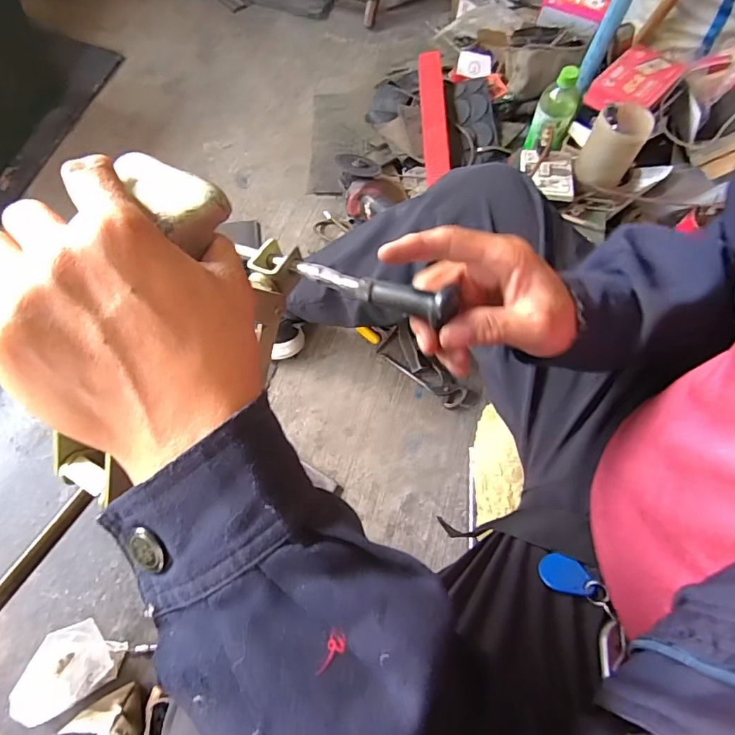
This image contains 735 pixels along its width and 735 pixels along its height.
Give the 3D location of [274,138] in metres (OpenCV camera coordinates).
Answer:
(-0.222, -0.535, 1.131)

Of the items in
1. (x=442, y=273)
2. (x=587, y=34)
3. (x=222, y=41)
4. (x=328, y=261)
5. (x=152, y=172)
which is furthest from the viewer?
(x=222, y=41)

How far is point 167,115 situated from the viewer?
3.719 feet

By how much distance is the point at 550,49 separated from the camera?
96.8 cm

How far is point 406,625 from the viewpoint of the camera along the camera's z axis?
0.558 ft

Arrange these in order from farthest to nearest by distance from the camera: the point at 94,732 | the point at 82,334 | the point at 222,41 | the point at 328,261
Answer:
1. the point at 222,41
2. the point at 328,261
3. the point at 94,732
4. the point at 82,334

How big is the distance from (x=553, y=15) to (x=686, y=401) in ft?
3.40

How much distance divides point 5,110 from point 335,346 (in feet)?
2.72

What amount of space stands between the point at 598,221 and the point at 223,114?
874 mm

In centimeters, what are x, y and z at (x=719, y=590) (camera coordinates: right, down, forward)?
(14.6, 9.4, 20.6)

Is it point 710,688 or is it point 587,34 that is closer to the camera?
point 710,688

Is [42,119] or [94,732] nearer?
[94,732]

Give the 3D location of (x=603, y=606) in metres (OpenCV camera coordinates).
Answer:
(0.163, 0.167, 0.337)

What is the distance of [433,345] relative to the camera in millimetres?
330

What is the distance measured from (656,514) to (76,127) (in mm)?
1291

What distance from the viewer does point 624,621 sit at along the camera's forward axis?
1.032ft

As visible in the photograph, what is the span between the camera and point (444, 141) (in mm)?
948

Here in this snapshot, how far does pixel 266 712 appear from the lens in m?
0.16

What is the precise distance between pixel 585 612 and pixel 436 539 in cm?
41.1

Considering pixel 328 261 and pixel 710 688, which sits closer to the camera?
pixel 710 688

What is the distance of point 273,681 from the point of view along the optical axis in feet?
0.52

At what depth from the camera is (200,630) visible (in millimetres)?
170

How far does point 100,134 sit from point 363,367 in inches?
33.06
